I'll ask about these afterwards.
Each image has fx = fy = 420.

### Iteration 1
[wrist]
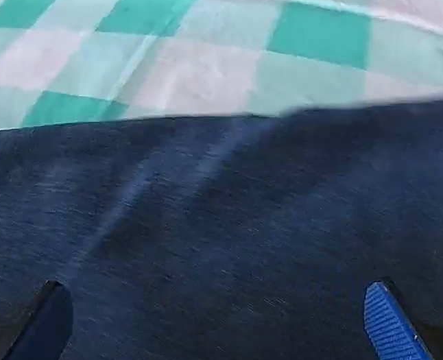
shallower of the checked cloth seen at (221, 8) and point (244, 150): Point (244, 150)

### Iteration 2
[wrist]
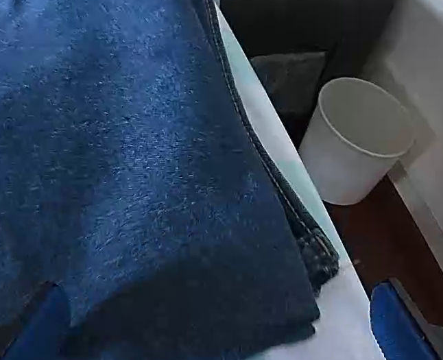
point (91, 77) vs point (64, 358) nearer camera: Point (64, 358)

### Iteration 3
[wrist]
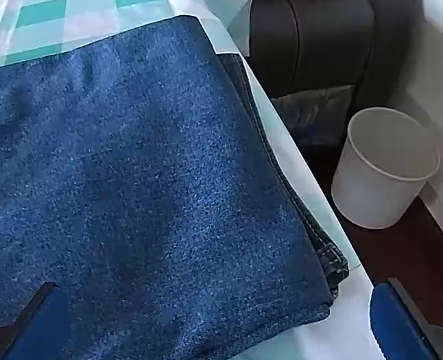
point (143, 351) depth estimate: 16 centimeters
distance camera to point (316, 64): 82 centimeters
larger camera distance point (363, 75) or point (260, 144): Point (363, 75)
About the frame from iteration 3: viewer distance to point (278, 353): 19 centimeters
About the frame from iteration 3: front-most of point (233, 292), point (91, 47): Point (233, 292)
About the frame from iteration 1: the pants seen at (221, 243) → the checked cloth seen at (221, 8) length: 16 centimeters
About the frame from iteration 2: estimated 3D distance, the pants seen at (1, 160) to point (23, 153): 1 centimeter
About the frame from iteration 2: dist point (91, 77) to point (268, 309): 11 centimeters
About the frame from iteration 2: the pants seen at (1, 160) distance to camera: 14 centimeters
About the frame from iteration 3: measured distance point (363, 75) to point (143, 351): 86 centimeters
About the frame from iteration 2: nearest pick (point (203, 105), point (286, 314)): Point (286, 314)
